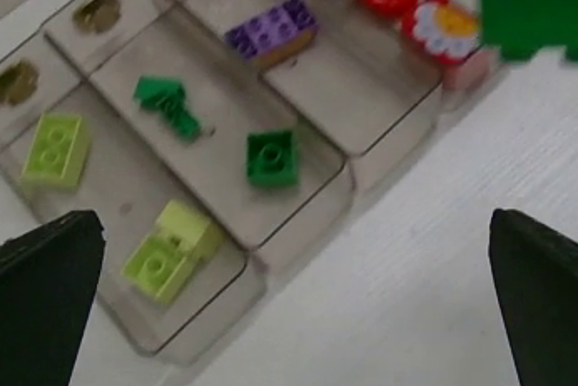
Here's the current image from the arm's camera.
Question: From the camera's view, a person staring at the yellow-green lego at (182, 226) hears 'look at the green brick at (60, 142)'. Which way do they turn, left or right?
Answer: left

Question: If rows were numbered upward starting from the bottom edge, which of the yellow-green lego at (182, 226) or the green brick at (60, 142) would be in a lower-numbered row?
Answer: the yellow-green lego

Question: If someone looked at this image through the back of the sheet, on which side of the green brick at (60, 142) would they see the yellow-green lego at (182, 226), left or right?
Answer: left

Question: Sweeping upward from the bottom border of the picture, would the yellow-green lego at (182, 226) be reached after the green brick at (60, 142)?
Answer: no

